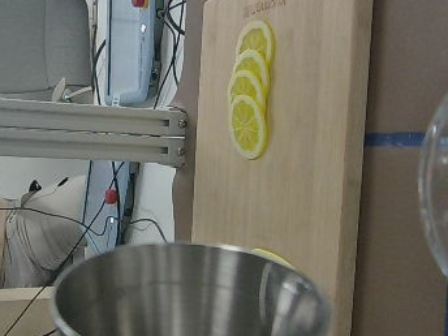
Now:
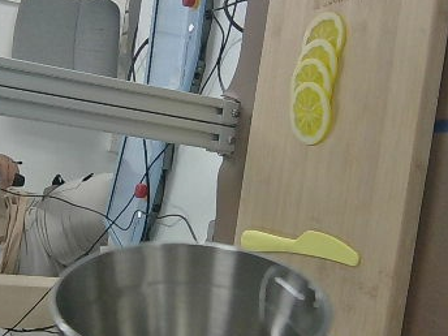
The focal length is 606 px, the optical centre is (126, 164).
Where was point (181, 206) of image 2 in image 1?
[151, 210]
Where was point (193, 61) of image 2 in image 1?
[148, 63]
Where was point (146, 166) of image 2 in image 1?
[113, 171]
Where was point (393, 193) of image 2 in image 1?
[329, 212]
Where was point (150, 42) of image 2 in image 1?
[107, 43]
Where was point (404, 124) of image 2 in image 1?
[334, 139]
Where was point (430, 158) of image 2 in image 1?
[363, 173]
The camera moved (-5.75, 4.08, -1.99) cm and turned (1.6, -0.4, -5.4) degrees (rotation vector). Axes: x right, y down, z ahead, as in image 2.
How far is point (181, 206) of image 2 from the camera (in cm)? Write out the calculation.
Same point in image 1: (151, 210)
Lens distortion: small
Corrected for the turn = (151, 210) rotated by (-1.6, 0.4, 5.4) degrees = (150, 229)
Disparity in x = 150 − 181 = -31 px
Pixels from centre = 150 − 126 = 24 px
Depth = (focal length × move right − pixels from centre × move ahead) / disparity = (606 × (-5.75) − 24 × (-1.99)) / (-31) = (-3484.5 − (-47.76)) / (-31) = -3436.74 / (-31) = 110.9 cm
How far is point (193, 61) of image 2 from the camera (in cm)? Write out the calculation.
Same point in image 1: (148, 63)
Lens distortion: small
Corrected for the turn = (148, 63) rotated by (-1.6, 0.4, 5.4) degrees = (161, 83)
Disparity in x = 161 − 193 = -32 px
Pixels from centre = 161 − 126 = 35 px
Depth = (focal length × move right − pixels from centre × move ahead) / disparity = (606 × (-5.75) − 35 × (-1.99)) / (-32) = (-3484.5 − (-69.65)) / (-32) = -3414.85 / (-32) = 106.7 cm
